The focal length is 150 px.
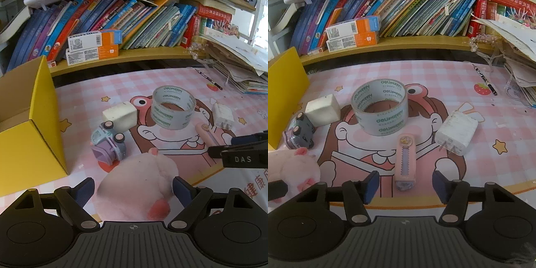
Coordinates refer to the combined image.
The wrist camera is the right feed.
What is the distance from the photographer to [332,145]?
0.712ft

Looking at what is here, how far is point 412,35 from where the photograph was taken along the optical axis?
0.381 metres

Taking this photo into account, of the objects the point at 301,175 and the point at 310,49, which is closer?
the point at 301,175

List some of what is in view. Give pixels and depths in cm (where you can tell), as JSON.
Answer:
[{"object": "white block", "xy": [324, 110], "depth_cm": 22.0}, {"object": "pencil", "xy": [484, 79], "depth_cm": 29.1}, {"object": "toy car", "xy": [300, 132], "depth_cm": 19.0}, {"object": "white charger plug", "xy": [457, 132], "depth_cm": 18.3}, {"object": "pink correction tape dispenser", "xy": [405, 161], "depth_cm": 17.8}, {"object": "tape roll", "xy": [380, 107]}]

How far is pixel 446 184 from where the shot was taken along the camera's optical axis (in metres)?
0.089

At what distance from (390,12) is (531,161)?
0.466m

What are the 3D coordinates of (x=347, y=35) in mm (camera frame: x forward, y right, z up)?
(327, -146, 262)

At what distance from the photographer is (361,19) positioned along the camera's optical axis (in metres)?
0.296

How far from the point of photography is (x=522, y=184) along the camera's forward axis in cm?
15.4

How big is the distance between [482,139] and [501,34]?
17.1 centimetres

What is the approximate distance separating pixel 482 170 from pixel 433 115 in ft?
0.367

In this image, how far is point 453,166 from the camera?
0.184 m

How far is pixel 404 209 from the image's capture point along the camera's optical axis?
0.156 m

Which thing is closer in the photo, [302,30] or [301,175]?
[301,175]

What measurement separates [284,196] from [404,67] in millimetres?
337

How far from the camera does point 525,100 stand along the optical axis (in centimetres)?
25.2

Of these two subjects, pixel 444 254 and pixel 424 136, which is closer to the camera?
pixel 444 254

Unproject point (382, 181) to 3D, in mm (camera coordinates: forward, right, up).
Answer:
(179, -23, -57)
